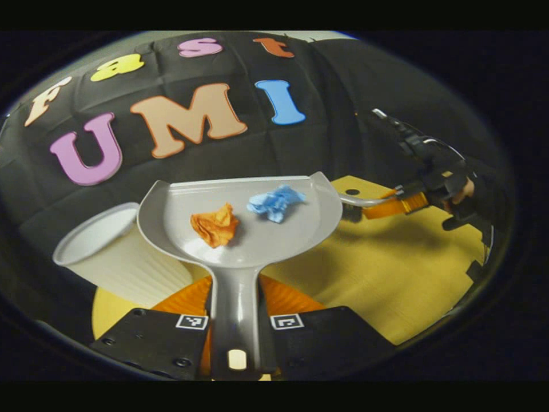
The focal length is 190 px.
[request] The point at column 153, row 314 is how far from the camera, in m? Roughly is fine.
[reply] The depth is 0.06 m.
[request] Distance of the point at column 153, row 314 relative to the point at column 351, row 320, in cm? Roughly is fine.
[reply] I get 10 cm.
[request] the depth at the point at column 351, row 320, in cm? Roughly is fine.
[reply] The point at column 351, row 320 sits about 7 cm away.
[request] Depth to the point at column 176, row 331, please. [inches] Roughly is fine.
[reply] That's 2 in.
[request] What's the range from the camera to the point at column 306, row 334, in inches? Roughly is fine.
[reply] It's roughly 2 in from the lens.
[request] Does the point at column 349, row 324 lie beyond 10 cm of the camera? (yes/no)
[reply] No.
